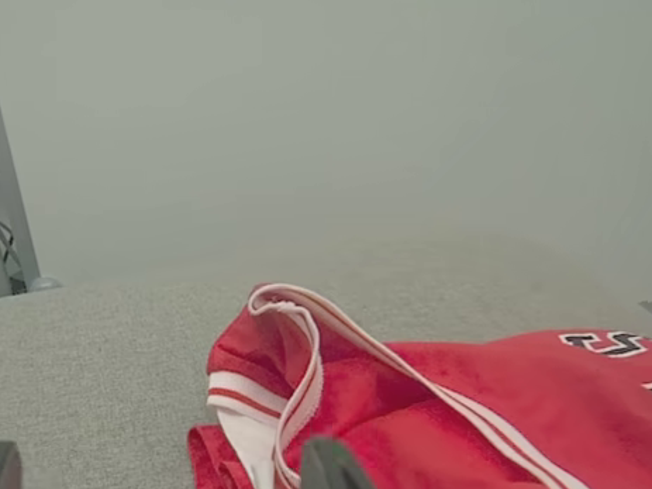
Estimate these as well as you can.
Q1. If I drew a straight line from point [517, 360] to point [475, 162], how long would it be?
A: 1.210 m B: 0.578 m
A1. B

Q2. If I drew a straight line from point [613, 337] to point [218, 269], how long would it be?
A: 0.223 m B: 0.371 m
A2. A

Q3. If I drew a straight line from point [337, 319] to point [494, 157], how long would it be?
A: 1.047 m B: 0.615 m C: 0.362 m D: 1.781 m
A3. B

